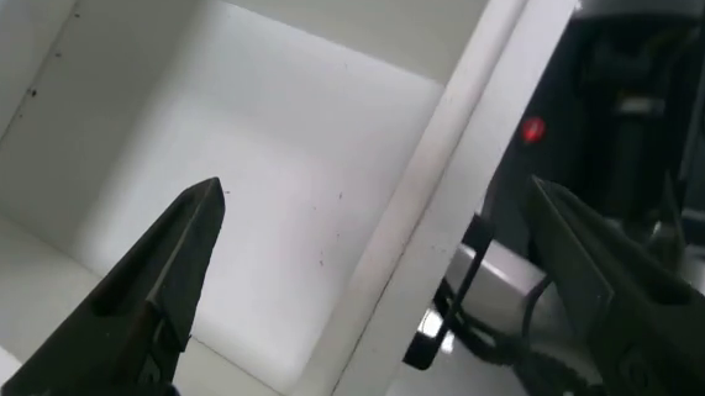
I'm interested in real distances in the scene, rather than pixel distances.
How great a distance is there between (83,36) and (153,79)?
3.70 inches

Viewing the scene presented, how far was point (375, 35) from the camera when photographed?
31.0 cm

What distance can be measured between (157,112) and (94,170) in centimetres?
8.1

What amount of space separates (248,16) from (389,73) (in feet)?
0.46

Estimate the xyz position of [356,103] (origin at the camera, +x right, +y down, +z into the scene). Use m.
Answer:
(0.002, -0.079, 0.339)

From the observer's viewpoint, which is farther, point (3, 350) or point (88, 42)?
point (88, 42)

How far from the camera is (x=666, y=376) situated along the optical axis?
0.07 metres

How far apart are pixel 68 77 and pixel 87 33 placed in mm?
46

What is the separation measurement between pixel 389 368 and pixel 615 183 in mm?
428

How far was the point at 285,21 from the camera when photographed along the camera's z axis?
1.166ft

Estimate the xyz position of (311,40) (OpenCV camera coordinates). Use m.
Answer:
(-0.036, -0.137, 0.353)

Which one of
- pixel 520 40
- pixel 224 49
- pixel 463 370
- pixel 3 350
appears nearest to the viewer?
pixel 520 40

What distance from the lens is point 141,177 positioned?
14.24 inches

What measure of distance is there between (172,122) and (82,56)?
0.12 m

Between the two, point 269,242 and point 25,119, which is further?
point 25,119

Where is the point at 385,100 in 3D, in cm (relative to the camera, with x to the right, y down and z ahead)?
(2.6, -8.0, 33.6)

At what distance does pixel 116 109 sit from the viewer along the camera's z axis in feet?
1.24

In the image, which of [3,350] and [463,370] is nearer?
[3,350]

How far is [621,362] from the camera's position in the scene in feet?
0.27

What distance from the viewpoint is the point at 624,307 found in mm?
79

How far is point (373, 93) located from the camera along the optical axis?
338 mm

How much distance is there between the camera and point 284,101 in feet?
1.15

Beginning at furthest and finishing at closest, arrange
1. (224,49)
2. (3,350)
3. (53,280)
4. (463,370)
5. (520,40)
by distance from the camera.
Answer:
(463,370)
(224,49)
(53,280)
(3,350)
(520,40)
